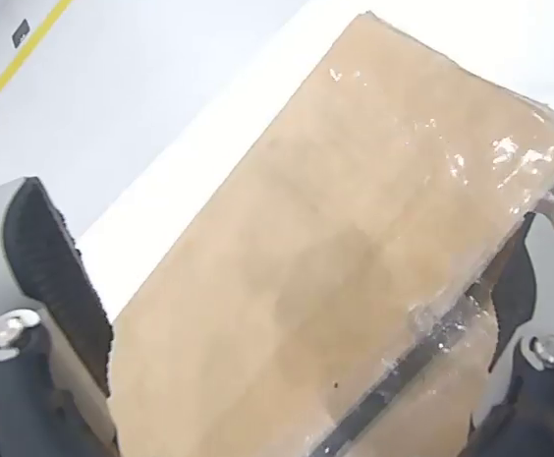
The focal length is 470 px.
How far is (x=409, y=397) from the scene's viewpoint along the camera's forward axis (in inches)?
6.11

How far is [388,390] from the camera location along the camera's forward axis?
159 mm

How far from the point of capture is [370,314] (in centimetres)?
16.9

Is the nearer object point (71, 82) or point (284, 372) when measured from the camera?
point (284, 372)

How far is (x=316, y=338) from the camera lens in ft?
0.59

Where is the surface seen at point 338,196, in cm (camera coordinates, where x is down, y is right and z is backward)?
(-1.3, 2.5, -19.2)

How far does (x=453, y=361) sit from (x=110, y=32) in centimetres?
190.0

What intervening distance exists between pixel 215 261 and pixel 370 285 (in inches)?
3.20

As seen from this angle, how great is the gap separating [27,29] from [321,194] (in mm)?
2423

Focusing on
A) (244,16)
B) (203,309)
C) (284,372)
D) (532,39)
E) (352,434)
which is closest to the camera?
(352,434)

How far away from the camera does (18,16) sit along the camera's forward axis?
2.20 metres

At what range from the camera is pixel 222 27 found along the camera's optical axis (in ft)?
4.66

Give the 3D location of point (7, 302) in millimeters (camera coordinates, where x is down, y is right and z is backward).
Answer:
(14, -50, -89)

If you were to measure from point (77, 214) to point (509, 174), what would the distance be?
5.320 feet

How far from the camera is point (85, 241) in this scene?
541 millimetres

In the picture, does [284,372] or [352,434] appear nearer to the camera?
[352,434]

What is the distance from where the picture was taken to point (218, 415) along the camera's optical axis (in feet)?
0.67

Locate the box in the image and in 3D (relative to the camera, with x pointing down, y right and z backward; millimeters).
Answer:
[347,160], at (-28, 29, -193)
